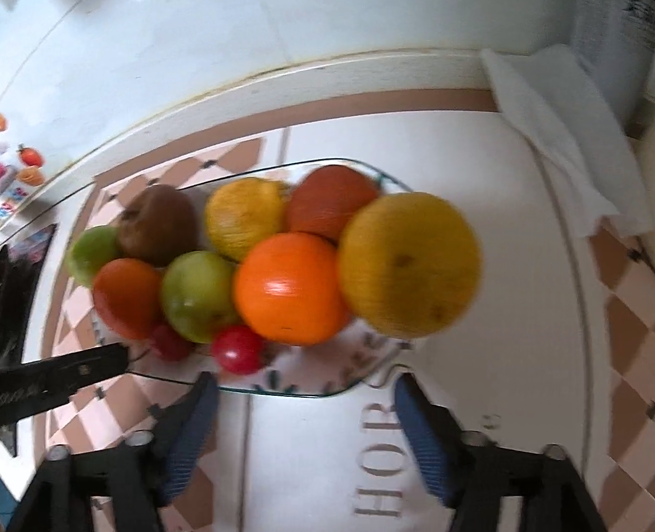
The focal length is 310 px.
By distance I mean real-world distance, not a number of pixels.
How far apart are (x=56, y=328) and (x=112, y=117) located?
0.280 metres

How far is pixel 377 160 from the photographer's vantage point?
0.777 ft

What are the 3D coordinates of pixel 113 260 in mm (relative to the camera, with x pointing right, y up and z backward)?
(-152, 7, -180)

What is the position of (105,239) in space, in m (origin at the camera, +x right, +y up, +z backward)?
(-0.174, 0.026, -0.196)

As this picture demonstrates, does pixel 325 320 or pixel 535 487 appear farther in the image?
pixel 325 320

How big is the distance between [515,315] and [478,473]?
13.7 centimetres

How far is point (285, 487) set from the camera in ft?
0.497

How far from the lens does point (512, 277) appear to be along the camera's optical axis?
17.4 cm

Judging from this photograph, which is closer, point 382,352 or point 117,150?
point 382,352

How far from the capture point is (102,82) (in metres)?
0.235

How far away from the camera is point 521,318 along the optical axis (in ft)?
0.532

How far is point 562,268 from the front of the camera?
0.166m

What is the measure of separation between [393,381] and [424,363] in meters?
0.021

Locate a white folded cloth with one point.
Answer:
(555, 134)

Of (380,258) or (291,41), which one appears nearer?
(380,258)

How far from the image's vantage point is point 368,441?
6.10 inches

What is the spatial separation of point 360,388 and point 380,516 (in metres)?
0.083

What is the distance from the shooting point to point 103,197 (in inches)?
13.33
